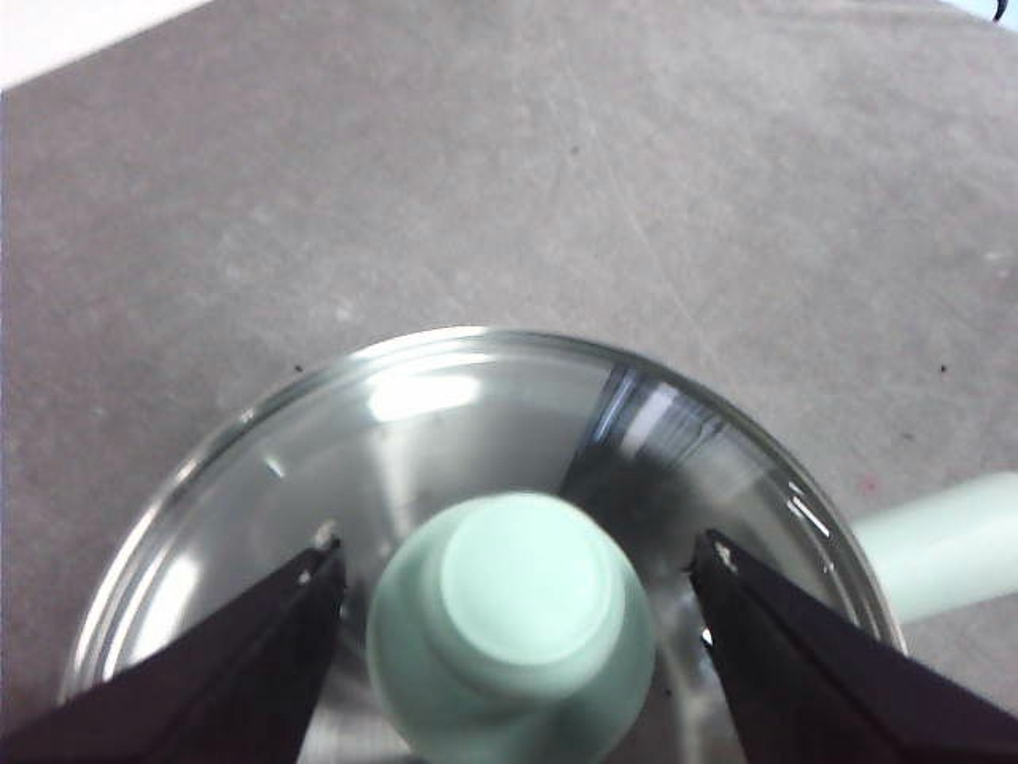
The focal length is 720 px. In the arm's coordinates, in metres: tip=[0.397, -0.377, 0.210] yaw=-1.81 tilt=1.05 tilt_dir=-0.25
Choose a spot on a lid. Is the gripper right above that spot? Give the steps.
Lid: pixel (462, 414)
Spot straight below the gripper: (526, 556)
Offset right in the image ~ -0.015 m
Offset up in the image ~ 0.052 m
Image right, in the arm's axes = (cos(yaw), sin(yaw)) = (cos(-1.81), sin(-1.81)) = (-0.237, -0.972)
Image up, in the arm's axes = (-sin(yaw), cos(yaw)) = (0.972, -0.237)
Move = offset right * image right + offset up * image up = -0.015 * (-0.237, -0.972) + 0.052 * (0.972, -0.237) = (0.054, 0.002) m
Target = tip + move = (0.397, -0.377) + (0.054, 0.002) = (0.451, -0.375) m
Length of the move = sqrt(0.054**2 + 0.002**2) = 0.054 m
Lined up (within 0.02 m)? 0.054 >= 0.02, so no
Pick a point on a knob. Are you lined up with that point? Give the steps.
Knob: pixel (519, 619)
Spot straight below the gripper: (526, 556)
Offset right in the image ~ -0.001 m
Offset up in the image ~ -0.016 m
Image right, in the arm's axes = (cos(yaw), sin(yaw)) = (cos(-1.81), sin(-1.81)) = (-0.237, -0.972)
Image up, in the arm's axes = (-sin(yaw), cos(yaw)) = (0.972, -0.237)
Move = offset right * image right + offset up * image up = -0.001 * (-0.237, -0.972) + (-0.016) * (0.972, -0.237) = (-0.015, 0.005) m
Target = tip + move = (0.397, -0.377) + (-0.015, 0.005) = (0.382, -0.372) m
Length of the move = sqrt((-0.015)**2 + 0.005**2) = 0.016 m
Lined up (within 0.02 m)? 0.016 < 0.02, so yes
